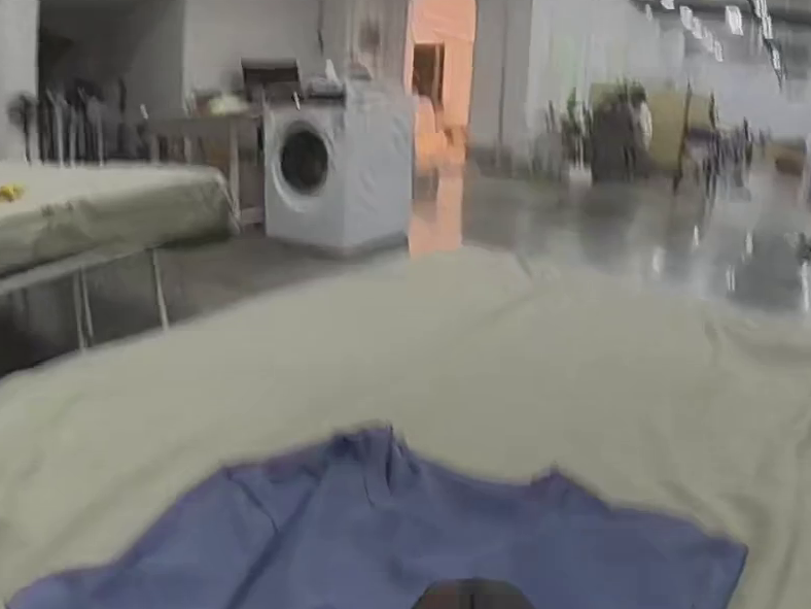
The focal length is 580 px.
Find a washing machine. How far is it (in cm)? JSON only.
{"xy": [339, 158], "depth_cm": 264.9}
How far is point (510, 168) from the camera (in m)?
6.90
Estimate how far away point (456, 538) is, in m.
0.40
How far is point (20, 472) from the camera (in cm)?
40.2
